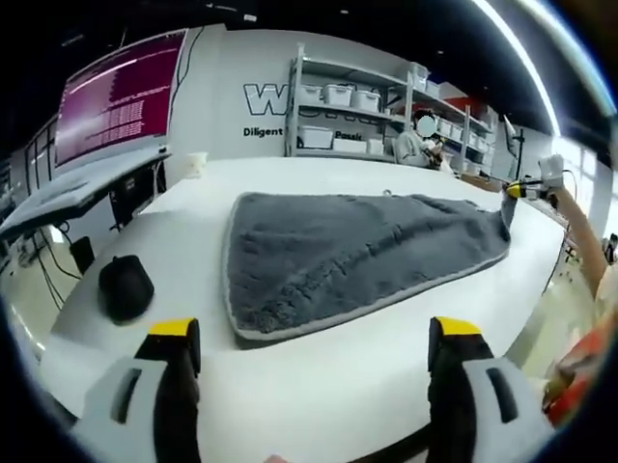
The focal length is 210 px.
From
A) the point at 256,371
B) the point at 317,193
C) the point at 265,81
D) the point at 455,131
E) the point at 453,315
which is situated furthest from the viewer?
the point at 455,131

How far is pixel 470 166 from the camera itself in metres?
3.177

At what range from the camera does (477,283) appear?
19.4 cm

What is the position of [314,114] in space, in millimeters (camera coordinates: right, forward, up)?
(16, 2487, 1624)

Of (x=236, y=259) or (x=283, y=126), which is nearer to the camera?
(x=236, y=259)

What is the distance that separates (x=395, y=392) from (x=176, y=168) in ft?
9.366

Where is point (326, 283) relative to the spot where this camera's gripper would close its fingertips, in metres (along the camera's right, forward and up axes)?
(0.015, 0.058, 0.004)

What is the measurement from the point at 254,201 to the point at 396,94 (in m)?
3.430

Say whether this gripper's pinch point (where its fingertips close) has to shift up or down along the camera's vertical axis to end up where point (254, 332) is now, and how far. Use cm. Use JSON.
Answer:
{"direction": "down", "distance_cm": 2.2}

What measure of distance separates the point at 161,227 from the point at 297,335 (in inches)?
11.63

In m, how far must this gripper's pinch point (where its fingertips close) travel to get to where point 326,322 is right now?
0.036

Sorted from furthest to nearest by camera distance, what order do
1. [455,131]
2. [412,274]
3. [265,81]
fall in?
[455,131] → [265,81] → [412,274]

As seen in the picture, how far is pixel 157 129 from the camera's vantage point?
0.756 feet

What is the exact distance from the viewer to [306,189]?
0.498 meters

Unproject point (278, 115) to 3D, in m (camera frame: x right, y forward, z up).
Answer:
(-0.460, 2.372, 1.551)

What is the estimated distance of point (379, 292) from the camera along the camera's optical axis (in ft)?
0.589

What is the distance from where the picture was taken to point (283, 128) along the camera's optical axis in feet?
8.126

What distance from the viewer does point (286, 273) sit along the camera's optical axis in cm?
19.6

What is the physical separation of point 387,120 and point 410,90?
2.119 feet

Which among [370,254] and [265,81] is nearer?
[370,254]

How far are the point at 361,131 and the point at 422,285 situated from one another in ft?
10.219

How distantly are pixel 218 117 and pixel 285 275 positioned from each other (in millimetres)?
2687

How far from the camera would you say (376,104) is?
81.34 inches

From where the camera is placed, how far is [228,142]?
7.579ft

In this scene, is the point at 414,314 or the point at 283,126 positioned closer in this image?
the point at 414,314

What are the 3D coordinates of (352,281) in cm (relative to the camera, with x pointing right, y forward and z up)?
(3.8, 19.1, -4.8)

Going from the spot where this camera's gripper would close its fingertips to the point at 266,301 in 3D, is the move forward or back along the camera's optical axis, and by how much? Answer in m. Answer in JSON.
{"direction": "forward", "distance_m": 0.031}
